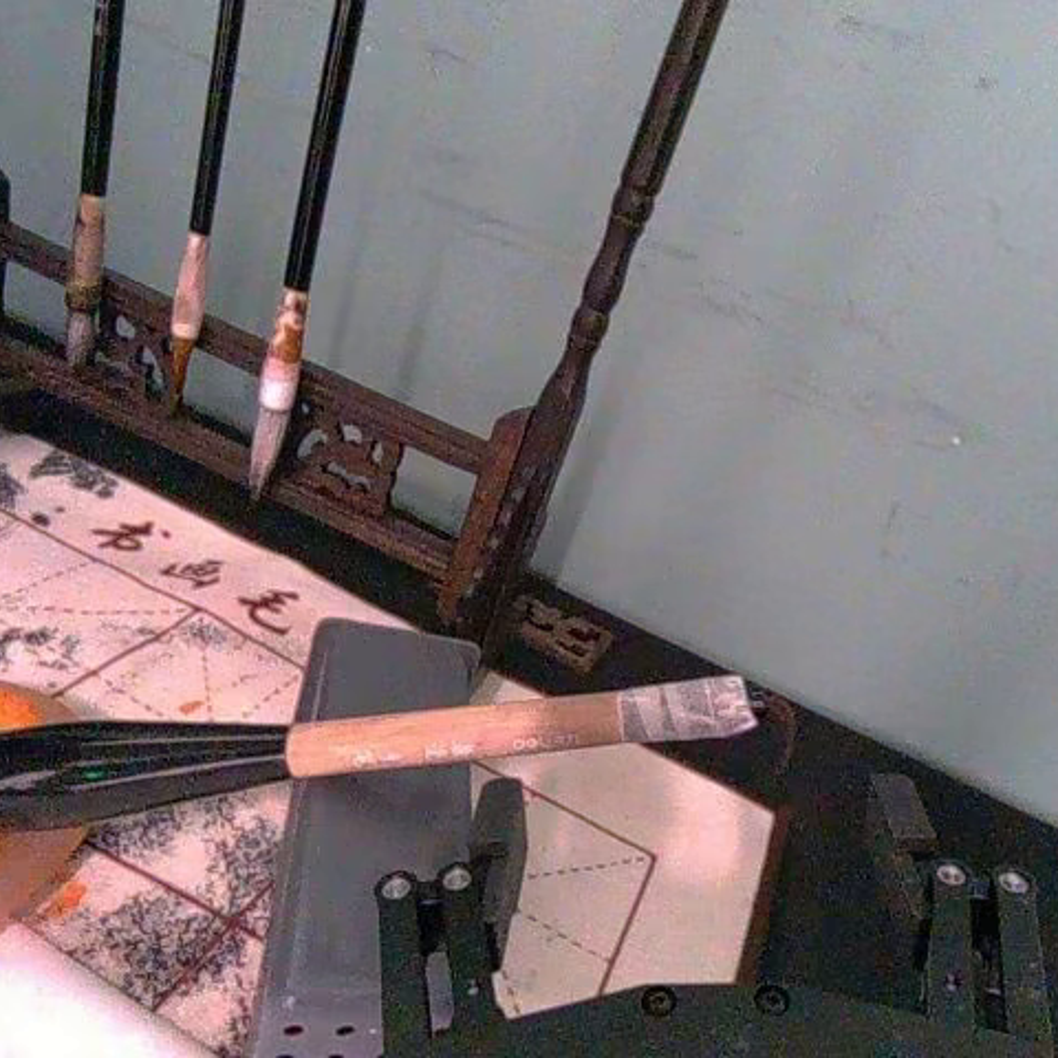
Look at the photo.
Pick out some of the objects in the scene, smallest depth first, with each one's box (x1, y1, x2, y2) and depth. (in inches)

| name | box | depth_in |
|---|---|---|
| calligraphy brush | [249, 0, 366, 500] | 12.1 |
| calligraphy brush | [170, 0, 245, 403] | 12.2 |
| calligraphy brush | [66, 0, 126, 366] | 12.4 |

